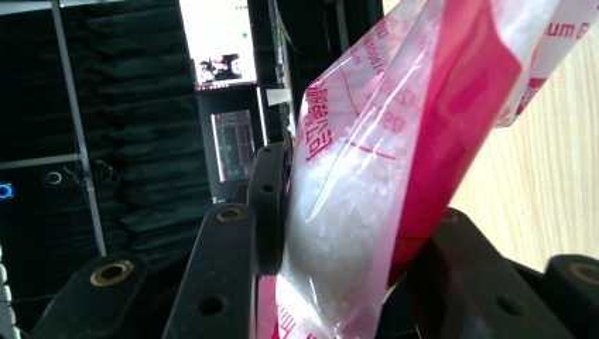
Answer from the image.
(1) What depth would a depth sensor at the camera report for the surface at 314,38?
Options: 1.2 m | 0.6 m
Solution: 1.2 m
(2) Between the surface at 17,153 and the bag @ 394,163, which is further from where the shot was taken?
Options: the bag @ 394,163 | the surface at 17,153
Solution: the surface at 17,153
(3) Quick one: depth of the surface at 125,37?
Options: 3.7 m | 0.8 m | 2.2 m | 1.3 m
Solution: 2.2 m
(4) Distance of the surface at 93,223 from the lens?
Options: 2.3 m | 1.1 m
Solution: 2.3 m
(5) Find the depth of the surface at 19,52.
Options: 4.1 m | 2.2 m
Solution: 2.2 m
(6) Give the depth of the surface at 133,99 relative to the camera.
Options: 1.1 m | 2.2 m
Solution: 2.2 m
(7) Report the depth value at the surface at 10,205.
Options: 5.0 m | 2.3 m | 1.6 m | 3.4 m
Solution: 2.3 m
